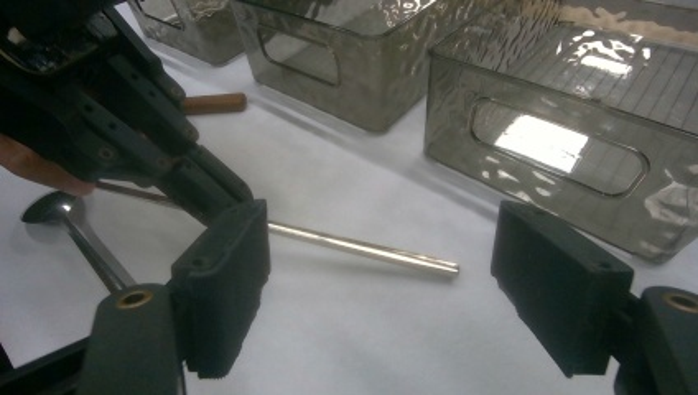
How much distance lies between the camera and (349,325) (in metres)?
0.180

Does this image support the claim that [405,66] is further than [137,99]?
Yes

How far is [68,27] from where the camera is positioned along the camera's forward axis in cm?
14.2

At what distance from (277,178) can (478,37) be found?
16.6cm

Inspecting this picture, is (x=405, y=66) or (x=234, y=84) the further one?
(x=234, y=84)

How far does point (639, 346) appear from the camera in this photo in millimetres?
60

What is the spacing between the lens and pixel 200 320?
0.067 metres

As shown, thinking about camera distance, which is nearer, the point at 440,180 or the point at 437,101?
the point at 437,101

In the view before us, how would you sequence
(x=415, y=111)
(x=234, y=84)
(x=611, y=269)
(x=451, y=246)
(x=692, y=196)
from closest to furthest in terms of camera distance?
(x=611, y=269) < (x=692, y=196) < (x=451, y=246) < (x=415, y=111) < (x=234, y=84)

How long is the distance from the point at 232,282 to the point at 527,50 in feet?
1.157

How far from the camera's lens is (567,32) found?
1.150 feet

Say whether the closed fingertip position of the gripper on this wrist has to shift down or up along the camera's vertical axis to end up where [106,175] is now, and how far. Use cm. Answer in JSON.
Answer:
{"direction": "up", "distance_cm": 1.8}

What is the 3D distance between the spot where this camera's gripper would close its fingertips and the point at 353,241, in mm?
94

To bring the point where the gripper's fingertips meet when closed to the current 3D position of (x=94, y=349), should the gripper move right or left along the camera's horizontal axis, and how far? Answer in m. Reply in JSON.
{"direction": "left", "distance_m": 0.047}

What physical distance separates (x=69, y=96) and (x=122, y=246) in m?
0.114

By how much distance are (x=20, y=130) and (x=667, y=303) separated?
0.192 m

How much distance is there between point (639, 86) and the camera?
11.34 inches

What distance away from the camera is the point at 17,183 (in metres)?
0.268

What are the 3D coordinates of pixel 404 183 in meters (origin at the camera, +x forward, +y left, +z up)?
(0.239, -0.038, 0.010)

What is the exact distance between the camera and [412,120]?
28.0cm

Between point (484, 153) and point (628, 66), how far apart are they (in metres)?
0.208

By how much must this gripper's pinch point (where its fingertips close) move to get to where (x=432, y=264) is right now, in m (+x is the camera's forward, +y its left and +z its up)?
(0.084, -0.037, -0.027)

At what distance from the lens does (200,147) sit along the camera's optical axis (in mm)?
187

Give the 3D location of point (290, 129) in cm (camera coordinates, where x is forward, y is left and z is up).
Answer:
(28.6, 4.6, 5.6)

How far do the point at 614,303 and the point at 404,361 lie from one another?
11.7 cm

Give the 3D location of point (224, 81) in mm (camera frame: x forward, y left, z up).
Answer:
(343, 118, 113)

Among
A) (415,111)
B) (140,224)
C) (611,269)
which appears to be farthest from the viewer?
(415,111)
